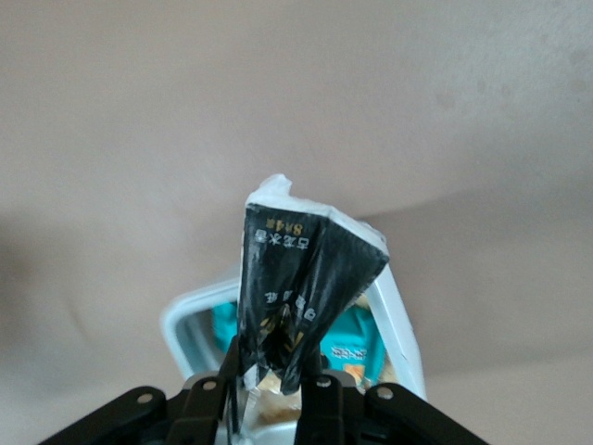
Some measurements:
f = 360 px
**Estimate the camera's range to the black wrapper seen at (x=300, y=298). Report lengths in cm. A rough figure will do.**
Approx. 12 cm

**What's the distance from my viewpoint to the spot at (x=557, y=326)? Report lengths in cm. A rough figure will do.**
Approx. 30 cm

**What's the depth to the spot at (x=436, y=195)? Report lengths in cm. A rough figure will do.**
Approx. 30 cm

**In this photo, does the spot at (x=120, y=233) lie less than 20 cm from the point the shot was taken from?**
No

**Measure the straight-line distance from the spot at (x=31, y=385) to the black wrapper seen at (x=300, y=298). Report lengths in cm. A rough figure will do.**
Approx. 56 cm

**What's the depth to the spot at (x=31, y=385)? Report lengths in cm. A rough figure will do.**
Approx. 49 cm

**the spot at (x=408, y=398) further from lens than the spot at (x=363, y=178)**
No

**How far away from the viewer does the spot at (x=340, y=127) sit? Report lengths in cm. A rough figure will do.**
Approx. 31 cm

